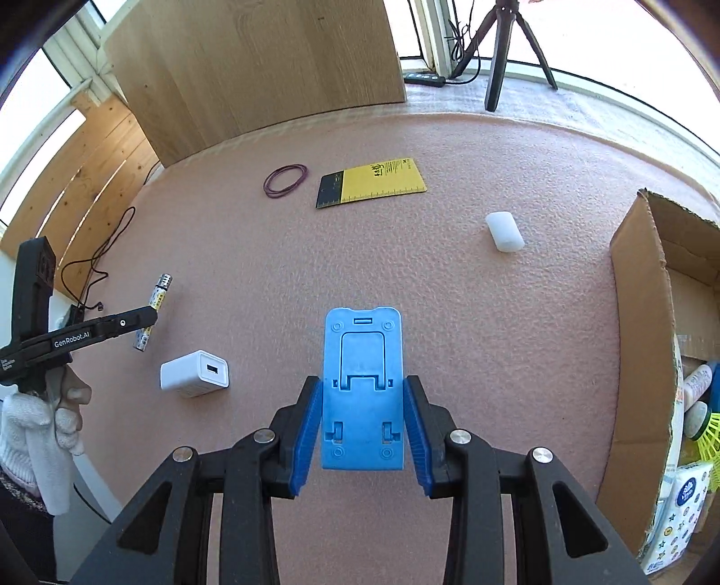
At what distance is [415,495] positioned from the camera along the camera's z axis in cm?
13.0

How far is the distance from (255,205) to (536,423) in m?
0.309

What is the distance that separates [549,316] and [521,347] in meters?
0.030

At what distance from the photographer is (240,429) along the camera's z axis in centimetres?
17.2

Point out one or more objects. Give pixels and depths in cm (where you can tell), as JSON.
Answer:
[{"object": "yellow-and-black notepad", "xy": [371, 182], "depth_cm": 23.0}, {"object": "pink mat", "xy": [450, 293], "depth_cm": 17.2}, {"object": "blue folding phone stand", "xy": [362, 387], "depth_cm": 11.9}, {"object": "open cardboard box", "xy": [648, 360]}, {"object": "white capsule-shaped case", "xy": [505, 231], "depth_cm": 16.6}, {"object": "white USB charger", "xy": [195, 374], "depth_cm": 16.0}]

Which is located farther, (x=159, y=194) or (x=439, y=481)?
(x=159, y=194)

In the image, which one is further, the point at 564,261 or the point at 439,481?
the point at 564,261

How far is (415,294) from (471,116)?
9.53 inches

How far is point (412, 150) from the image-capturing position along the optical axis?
0.238 meters

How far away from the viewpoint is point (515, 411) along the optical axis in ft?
0.438

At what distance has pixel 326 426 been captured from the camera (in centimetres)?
11.3

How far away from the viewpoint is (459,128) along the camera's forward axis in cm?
23.8

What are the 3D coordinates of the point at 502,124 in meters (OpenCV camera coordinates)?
(0.158, -0.210, 0.228)

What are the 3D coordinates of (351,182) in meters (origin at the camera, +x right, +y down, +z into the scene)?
(-0.009, -0.120, 0.238)

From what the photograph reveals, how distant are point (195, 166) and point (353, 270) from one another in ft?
1.374

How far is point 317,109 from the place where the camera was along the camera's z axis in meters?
0.322

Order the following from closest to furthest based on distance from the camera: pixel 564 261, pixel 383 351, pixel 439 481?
pixel 439 481 → pixel 383 351 → pixel 564 261

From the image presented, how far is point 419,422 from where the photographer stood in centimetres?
8.7
